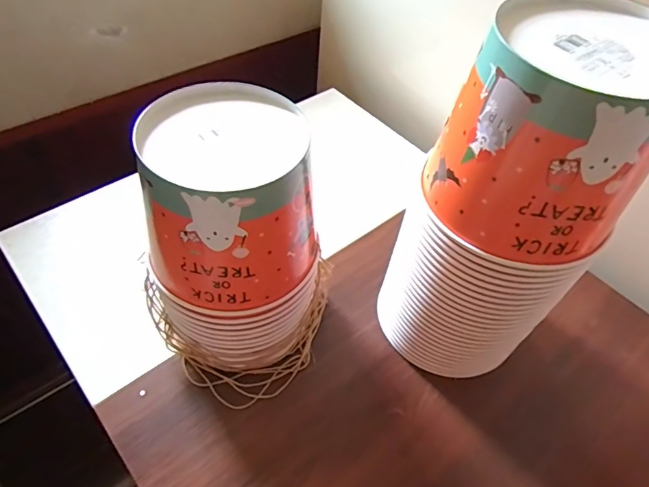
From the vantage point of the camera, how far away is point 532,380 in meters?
0.500

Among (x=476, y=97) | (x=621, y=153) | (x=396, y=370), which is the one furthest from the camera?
(x=396, y=370)

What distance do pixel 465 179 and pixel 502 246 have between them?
57 mm

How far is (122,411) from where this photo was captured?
0.440 m

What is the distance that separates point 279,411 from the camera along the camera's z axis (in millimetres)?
456

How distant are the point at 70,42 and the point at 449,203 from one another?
0.953m

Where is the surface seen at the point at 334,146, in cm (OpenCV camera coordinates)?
(1.8, -17.1, 82.2)

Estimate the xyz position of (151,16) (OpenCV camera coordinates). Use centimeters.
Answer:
(-33.2, -43.3, 89.5)

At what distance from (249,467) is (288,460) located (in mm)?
37

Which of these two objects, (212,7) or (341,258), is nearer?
(341,258)

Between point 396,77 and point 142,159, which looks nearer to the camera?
point 142,159

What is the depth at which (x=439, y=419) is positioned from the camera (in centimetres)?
46.7

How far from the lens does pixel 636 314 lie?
0.573m

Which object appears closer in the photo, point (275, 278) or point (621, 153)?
point (621, 153)

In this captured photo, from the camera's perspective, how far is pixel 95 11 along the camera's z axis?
32.84 inches

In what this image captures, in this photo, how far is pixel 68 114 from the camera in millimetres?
792

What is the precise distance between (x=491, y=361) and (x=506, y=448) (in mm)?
91

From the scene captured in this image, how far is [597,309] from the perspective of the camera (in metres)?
0.568

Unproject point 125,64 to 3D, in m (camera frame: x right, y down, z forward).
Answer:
(-0.416, -0.371, 0.972)

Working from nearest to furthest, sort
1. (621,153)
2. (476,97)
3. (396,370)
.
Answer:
(621,153)
(476,97)
(396,370)

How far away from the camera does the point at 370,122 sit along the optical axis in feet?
2.926

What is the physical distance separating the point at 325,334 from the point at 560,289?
24.4 centimetres

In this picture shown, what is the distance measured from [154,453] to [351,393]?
203mm
